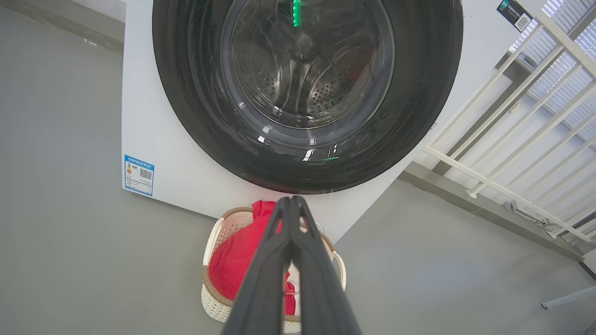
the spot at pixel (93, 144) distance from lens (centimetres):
58.7
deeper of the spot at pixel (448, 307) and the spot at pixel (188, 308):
spot at pixel (448, 307)
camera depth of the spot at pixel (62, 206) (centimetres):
44.2
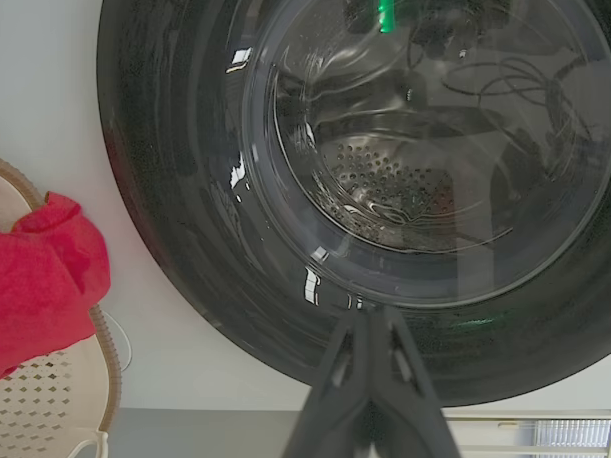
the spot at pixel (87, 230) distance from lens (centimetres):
43.0
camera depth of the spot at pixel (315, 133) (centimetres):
39.9
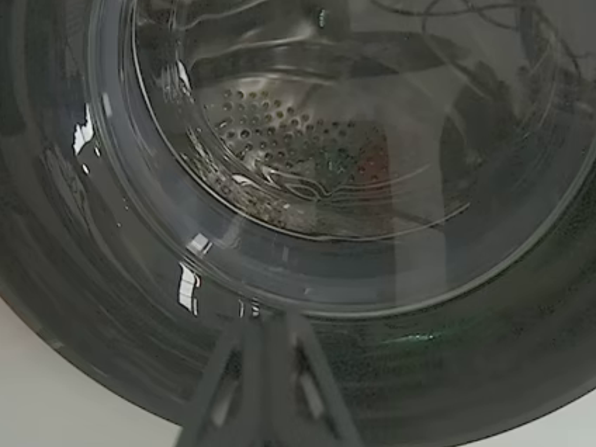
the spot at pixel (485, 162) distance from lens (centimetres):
39.0
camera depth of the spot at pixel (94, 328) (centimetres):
39.9
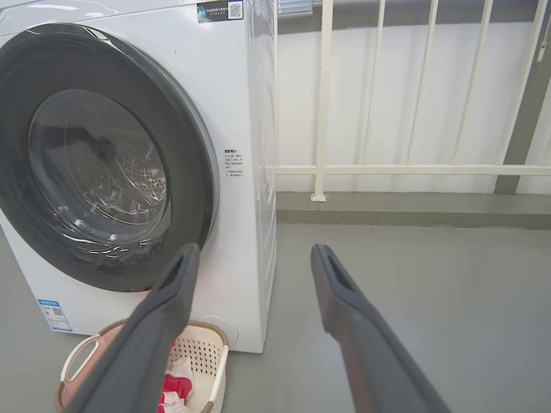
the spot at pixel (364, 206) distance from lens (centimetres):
119.4
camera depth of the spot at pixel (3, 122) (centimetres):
41.7
